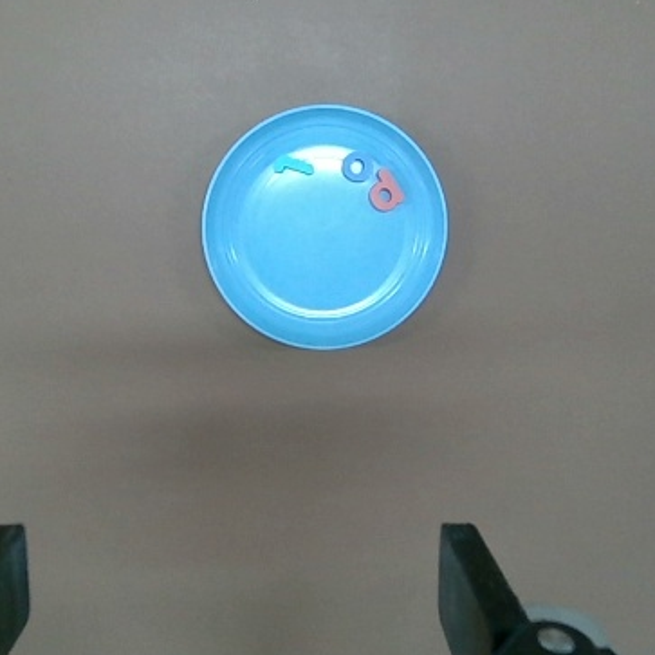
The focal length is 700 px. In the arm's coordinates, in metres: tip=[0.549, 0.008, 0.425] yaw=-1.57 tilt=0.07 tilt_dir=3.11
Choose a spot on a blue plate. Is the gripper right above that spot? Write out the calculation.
Blue plate: pixel (311, 269)
Spot straight below the gripper: (269, 268)
Offset right in the picture ≈ 0.035 m
Offset up in the picture ≈ -0.002 m
Picture right, in the arm's axes = (cos(yaw), sin(yaw)) = (cos(-1.57), sin(-1.57)) = (0.001, -1.000)
Picture up, in the arm's axes = (-sin(yaw), cos(yaw)) = (1.000, 0.001)
Move = offset right · picture right + offset up · picture up = 0.035 · (0.001, -1.000) + (-0.002) · (1.000, 0.001) = (-0.002, -0.035) m
Goal = tip + move = (0.549, 0.008) + (-0.002, -0.035) = (0.547, -0.027) m
Distance to move = √((-0.002)² + (-0.035)²) = 0.035 m
Lined up (within 0.02 m)? 0.035 ≥ 0.02, so no
